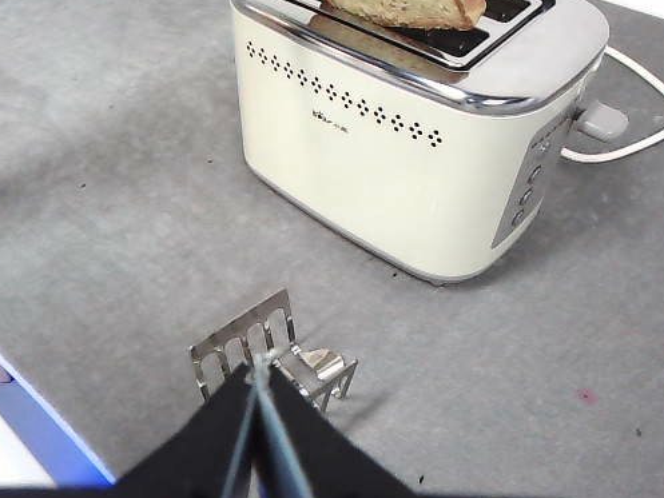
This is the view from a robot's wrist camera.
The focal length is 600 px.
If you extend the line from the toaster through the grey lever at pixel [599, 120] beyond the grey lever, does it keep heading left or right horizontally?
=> right
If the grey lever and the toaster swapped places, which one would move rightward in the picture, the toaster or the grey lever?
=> the toaster
